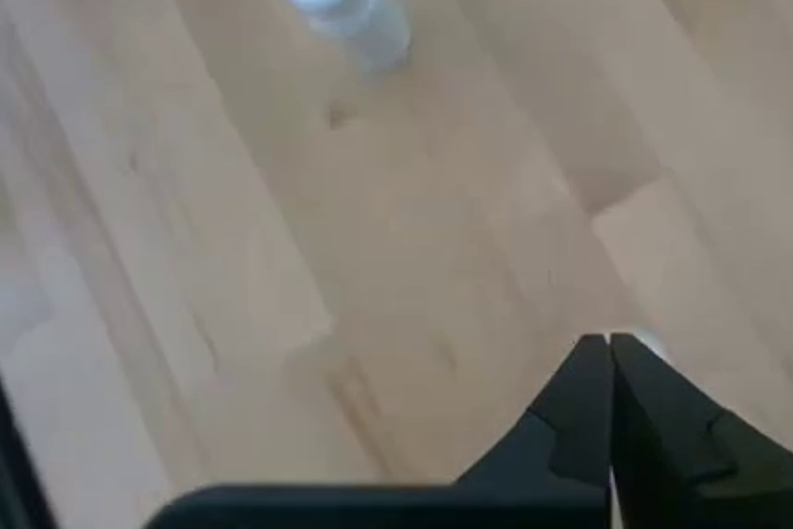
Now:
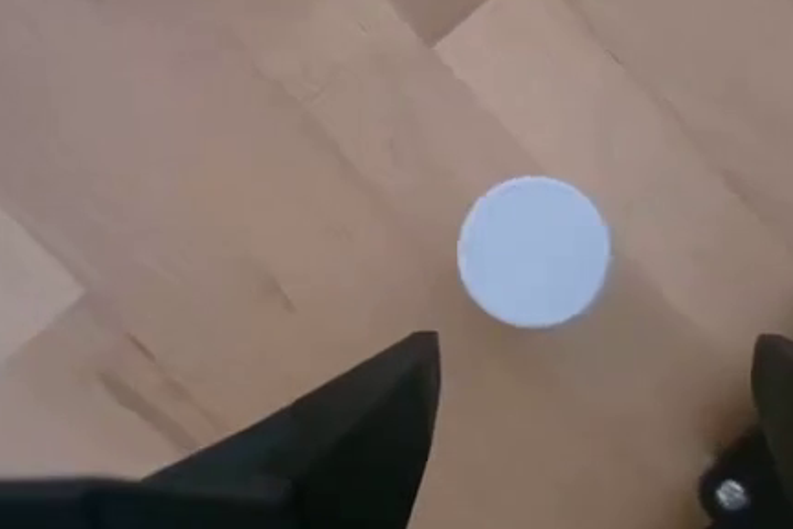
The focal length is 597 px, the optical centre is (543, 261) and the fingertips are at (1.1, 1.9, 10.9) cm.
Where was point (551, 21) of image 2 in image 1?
[674, 217]
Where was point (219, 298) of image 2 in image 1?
[412, 350]
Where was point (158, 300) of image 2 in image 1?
[375, 340]
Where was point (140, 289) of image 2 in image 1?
[366, 330]
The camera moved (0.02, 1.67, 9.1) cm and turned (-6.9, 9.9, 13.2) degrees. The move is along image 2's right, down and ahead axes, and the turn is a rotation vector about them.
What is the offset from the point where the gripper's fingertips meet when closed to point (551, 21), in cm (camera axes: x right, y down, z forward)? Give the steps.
Same point in image 1: (674, 217)
Lens distortion: small
Corrected for the turn = (674, 217) rotated by (6.9, -9.9, -13.2) degrees = (549, 129)
Shift in y = 129 - 21 = 108 px
Pixels from centre = 129 - 261 = -132 px
Depth = (focal length × move down - pixels from centre × move ahead) / shift = (597 × 1.67 - (-132) × 9.1) / 108 = (996.99 - (-1201.2)) / 108 = 2198.19 / 108 = 20.4 cm
Right of the camera = (x - centre x) × depth / focal length = (551 - 543) × 20.4 / 597 = 0.3 cm
Down from the camera = (y - centre y) × depth / focal length = (21 - 261) × 20.4 / 597 = -8.2 cm
Offset = (right, down, depth) - fingertips = (0.3, -8.2, 20.4) - (1.1, 1.9, 10.9) = (-0.8, -10.1, 9.5) cm
Between the fingers? no
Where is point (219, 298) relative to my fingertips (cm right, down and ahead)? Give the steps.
Same point in image 1: (412, 350)
Lens distortion: small
Corrected for the turn = (412, 350) rotated by (6.9, -9.9, -13.2) degrees = (319, 321)
Shift in x = 319 - 219 = 100 px
Pixels from centre = 319 - 543 = -224 px
Depth = (focal length × move right - pixels from centre × move ahead) / shift = (597 × 0.02 - (-224) × 9.1) / 100 = (11.94 - (-2038.4)) / 100 = 2050.34 / 100 = 20.5 cm
Right of the camera = (x - centre x) × depth / focal length = (219 - 543) × 20.5 / 597 = -11.1 cm
Down from the camera = (y - centre y) × depth / focal length = (298 - 261) × 20.5 / 597 = 1.3 cm
Offset = (right, down, depth) - fingertips = (-11.1, 1.3, 20.5) - (1.1, 1.9, 10.9) = (-12.2, -0.6, 9.6) cm
Between the fingers? no
